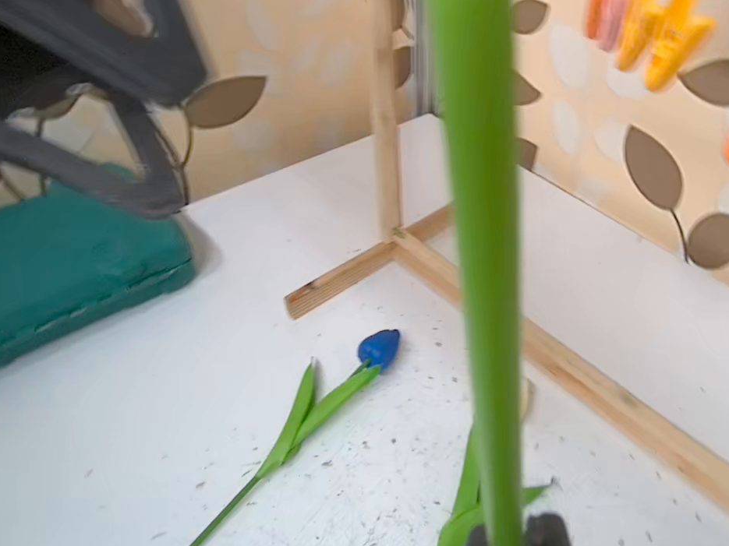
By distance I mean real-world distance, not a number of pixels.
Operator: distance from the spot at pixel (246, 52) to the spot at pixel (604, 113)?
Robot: approximately 47.3 centimeters
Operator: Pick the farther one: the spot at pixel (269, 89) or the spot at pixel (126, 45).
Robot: the spot at pixel (269, 89)
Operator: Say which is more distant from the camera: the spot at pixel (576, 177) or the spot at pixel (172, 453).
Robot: the spot at pixel (576, 177)
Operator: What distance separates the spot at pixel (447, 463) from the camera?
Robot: approximately 45.1 centimeters
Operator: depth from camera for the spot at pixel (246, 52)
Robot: approximately 74.3 centimeters
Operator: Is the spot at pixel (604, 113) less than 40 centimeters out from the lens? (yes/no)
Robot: no
